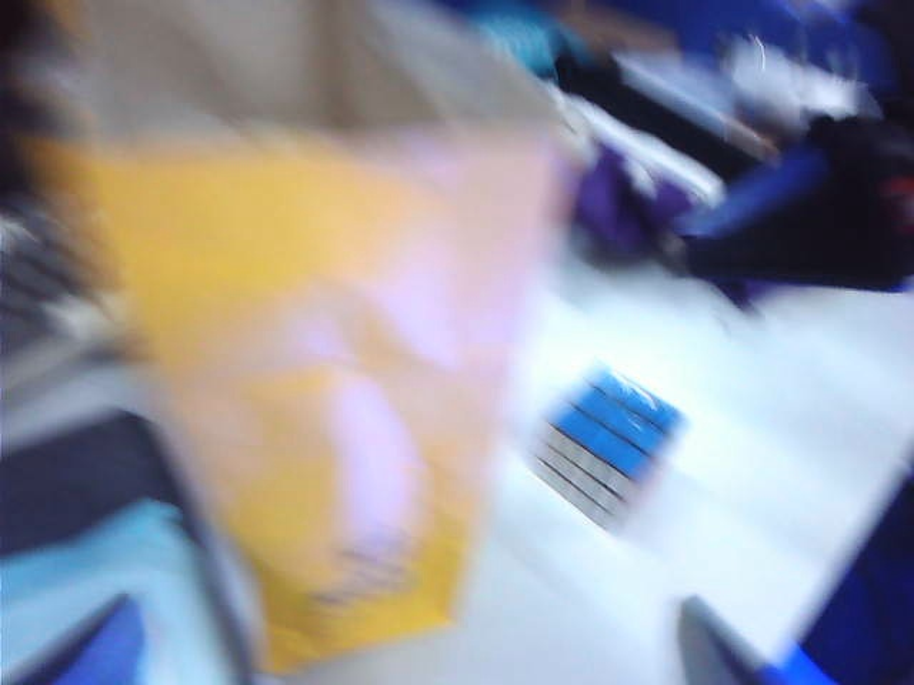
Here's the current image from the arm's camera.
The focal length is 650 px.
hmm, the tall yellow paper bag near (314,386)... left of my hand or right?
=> left
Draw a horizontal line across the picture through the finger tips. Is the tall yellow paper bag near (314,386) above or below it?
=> above
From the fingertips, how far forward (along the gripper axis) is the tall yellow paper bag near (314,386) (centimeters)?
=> 7.7 cm
